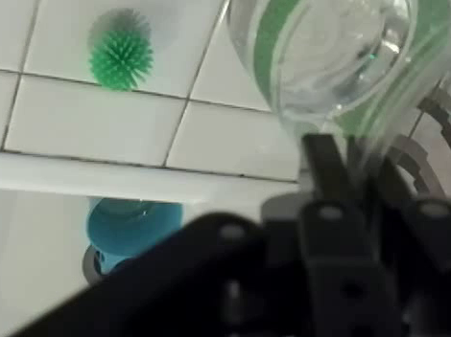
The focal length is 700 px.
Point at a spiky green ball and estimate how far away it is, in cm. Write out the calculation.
Pixel: (121, 59)
Edge pixels: (90, 60), (152, 60)
Size in the image = 152 - 90 = 62 px
True size ≈ 3.6 cm
Distance from the camera = focal length · true size / size in the image = 700 · 3.6 / 62 = 40.6 cm
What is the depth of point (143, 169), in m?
0.49
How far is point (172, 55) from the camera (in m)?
0.45
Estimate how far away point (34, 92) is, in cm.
43.8
